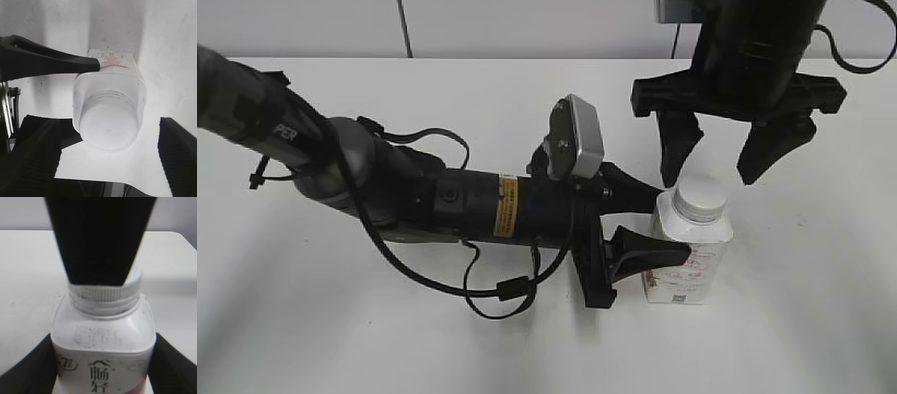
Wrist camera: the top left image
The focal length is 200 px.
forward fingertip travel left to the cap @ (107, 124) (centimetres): 0.7
